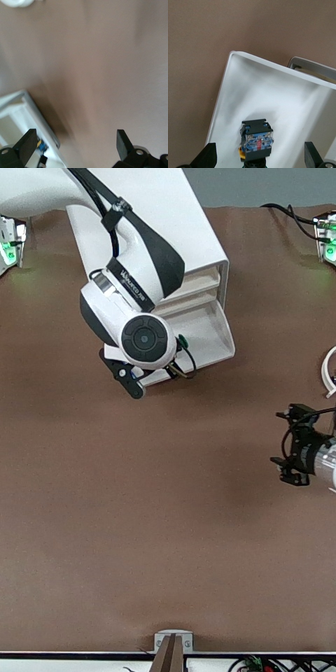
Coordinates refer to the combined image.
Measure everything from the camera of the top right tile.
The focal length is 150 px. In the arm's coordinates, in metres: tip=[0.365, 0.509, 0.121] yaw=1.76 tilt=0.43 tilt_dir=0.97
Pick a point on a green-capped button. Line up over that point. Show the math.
Green-capped button: pixel (257, 142)
Spot straight below the gripper: (255, 131)
Error right in the image ≈ 0.000 m
Error up in the image ≈ -0.012 m
Image right, in the arm's axes = (cos(yaw), sin(yaw)) = (cos(1.76), sin(1.76)) = (-0.188, 0.982)
Image up, in the arm's axes = (-sin(yaw), cos(yaw)) = (-0.982, -0.188)
Move = error right * image right + error up * image up = 0.000 * (-0.188, 0.982) + (-0.012) * (-0.982, -0.188) = (0.012, 0.002) m
Goal = tip + move = (0.365, 0.509) + (0.012, 0.002) = (0.377, 0.511) m
Length of the move = sqrt(0.012^2 + 0.002^2) = 0.012 m
Already lined up (within 0.02 m)? 0.012 < 0.02, so yes
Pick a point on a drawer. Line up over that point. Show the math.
Drawer: pixel (242, 86)
Spot straight below the gripper: (255, 131)
Error right in the image ≈ -0.008 m
Error up in the image ≈ 0.053 m
Image right, in the arm's axes = (cos(yaw), sin(yaw)) = (cos(1.76), sin(1.76)) = (-0.188, 0.982)
Image up, in the arm's axes = (-sin(yaw), cos(yaw)) = (-0.982, -0.188)
Move = error right * image right + error up * image up = -0.008 * (-0.188, 0.982) + 0.053 * (-0.982, -0.188) = (-0.051, -0.018) m
Goal = tip + move = (0.365, 0.509) + (-0.051, -0.018) = (0.314, 0.491) m
Length of the move = sqrt((-0.051)^2 + (-0.018)^2) = 0.054 m
Already lined up (within 0.02 m)? 0.054 >= 0.02, so no
